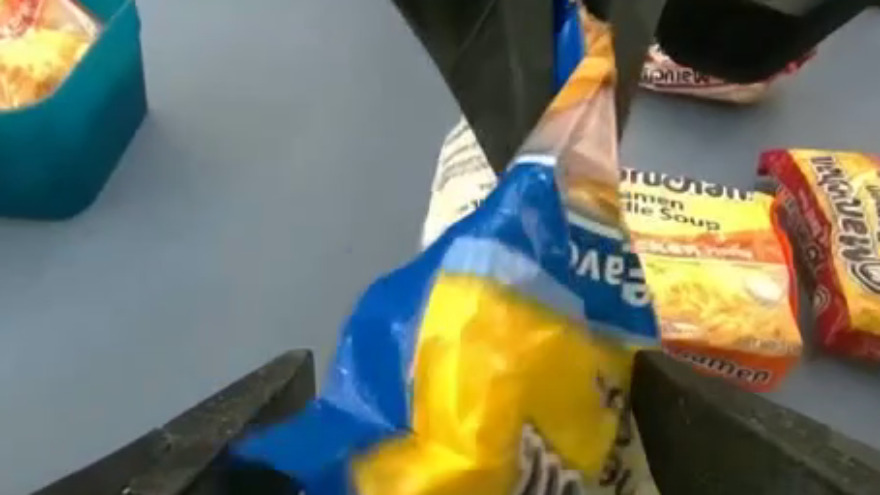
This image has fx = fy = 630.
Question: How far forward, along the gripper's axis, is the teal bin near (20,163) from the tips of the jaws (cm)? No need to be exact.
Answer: 17 cm or so.

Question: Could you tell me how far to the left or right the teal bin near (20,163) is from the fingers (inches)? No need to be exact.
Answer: 7 in left, roughly.

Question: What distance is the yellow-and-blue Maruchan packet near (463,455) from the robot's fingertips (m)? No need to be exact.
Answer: 0.04 m.

